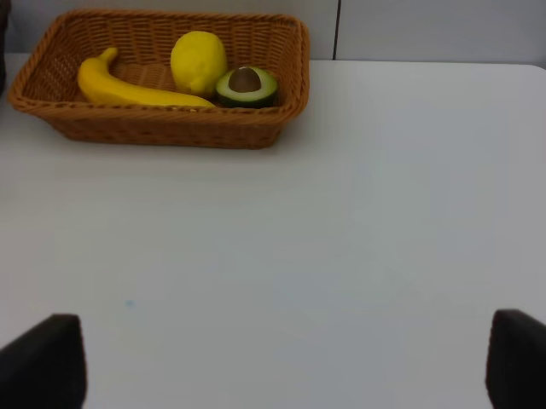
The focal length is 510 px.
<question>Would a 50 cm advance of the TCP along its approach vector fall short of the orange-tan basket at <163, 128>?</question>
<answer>no</answer>
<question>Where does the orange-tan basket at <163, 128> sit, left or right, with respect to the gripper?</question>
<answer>left</answer>
